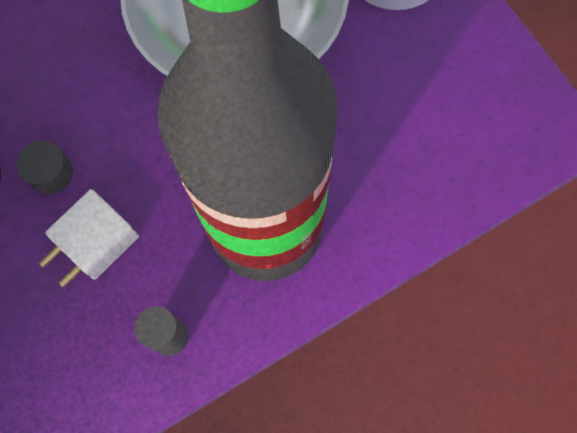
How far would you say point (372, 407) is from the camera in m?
1.168

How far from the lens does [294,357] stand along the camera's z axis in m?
1.191

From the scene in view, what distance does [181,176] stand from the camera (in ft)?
1.025

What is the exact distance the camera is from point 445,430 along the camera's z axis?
115.6 centimetres

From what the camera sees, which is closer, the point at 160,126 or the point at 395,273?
the point at 160,126

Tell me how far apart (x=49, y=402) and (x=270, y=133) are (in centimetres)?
27.5

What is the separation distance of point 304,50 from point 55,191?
26.6 cm

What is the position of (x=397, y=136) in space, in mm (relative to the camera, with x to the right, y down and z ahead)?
(75, -55, 497)

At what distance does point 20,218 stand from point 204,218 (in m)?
0.182

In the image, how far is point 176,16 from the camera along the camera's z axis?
52.0 cm

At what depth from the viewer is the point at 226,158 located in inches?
10.86

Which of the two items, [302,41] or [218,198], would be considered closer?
[218,198]

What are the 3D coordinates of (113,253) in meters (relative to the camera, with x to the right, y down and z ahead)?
(-0.112, 0.023, 0.459)

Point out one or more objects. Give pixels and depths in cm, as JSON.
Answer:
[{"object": "charger", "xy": [89, 236], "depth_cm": 45.3}]

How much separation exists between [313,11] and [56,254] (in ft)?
0.805

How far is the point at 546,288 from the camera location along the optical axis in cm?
121.8

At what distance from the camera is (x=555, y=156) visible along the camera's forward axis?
0.492 m

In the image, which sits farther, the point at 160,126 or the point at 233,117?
the point at 160,126
